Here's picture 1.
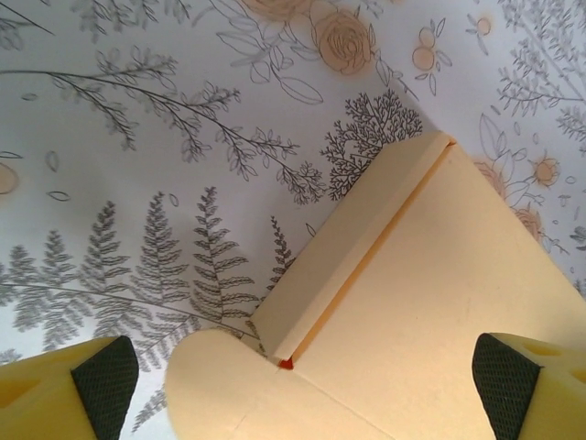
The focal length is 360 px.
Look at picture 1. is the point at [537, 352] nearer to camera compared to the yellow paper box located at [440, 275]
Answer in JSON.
{"value": true}

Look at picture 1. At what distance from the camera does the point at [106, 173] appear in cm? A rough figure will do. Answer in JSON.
{"value_cm": 13}

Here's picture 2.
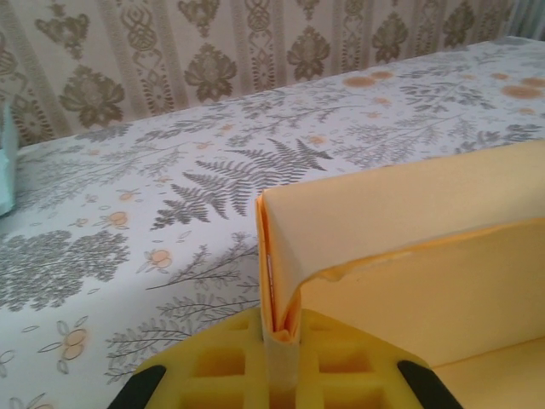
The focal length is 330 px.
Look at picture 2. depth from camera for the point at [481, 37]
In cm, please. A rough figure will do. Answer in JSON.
{"value_cm": 58}

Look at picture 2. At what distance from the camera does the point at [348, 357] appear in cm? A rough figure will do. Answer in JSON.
{"value_cm": 7}

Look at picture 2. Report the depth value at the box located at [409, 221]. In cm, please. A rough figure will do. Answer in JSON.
{"value_cm": 7}

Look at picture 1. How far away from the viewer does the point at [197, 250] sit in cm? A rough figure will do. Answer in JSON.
{"value_cm": 14}

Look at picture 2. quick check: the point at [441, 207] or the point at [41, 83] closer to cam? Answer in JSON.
{"value": "point at [441, 207]"}

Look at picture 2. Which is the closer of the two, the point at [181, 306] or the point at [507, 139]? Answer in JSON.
{"value": "point at [181, 306]"}

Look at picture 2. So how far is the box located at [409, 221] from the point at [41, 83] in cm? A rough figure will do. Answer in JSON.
{"value_cm": 42}

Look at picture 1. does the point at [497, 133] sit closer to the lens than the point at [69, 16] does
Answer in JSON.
{"value": false}

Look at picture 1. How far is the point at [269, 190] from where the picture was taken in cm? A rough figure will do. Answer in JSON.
{"value_cm": 15}

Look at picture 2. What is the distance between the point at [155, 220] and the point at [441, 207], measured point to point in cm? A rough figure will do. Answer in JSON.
{"value_cm": 21}

